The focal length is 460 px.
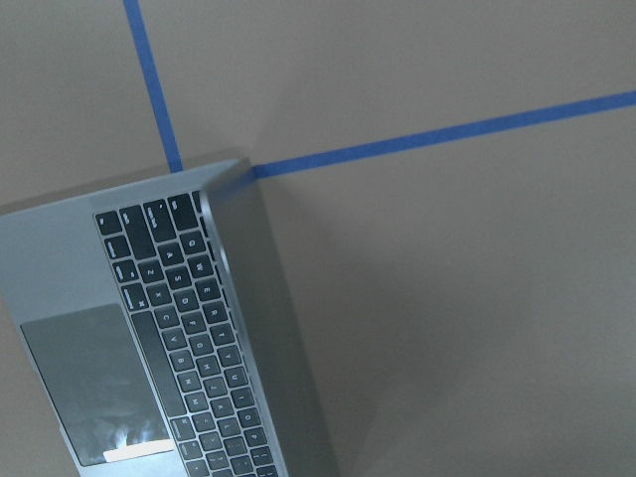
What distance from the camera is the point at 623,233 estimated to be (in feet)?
1.06

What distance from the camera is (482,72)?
0.30m

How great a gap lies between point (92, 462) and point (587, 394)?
377 mm

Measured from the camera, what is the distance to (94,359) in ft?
1.02

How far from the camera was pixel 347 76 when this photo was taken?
0.31 metres

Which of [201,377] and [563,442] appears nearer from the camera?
[201,377]

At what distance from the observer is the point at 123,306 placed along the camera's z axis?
0.30m

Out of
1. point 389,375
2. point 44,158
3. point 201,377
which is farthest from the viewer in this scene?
point 389,375

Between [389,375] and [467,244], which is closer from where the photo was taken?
[467,244]

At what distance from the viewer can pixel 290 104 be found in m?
0.31

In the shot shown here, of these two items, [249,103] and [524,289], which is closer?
[249,103]

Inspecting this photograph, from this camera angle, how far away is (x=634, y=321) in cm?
34.0

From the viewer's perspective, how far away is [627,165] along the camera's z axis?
0.31 metres

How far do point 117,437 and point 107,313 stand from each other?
0.314ft

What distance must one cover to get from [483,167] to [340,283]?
131 millimetres

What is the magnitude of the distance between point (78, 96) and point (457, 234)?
281mm

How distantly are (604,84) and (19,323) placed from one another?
42.0cm

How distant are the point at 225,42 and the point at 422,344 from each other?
259mm

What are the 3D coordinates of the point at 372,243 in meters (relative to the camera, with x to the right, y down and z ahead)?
(0.039, 0.003, 0.336)

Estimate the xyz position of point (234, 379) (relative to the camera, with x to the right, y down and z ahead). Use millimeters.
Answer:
(-54, 90, 299)

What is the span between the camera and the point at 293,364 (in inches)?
12.92

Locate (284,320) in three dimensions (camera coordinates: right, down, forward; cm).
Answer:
(-2.3, 5.6, 32.4)

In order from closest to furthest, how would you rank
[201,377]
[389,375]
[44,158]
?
[201,377] → [44,158] → [389,375]
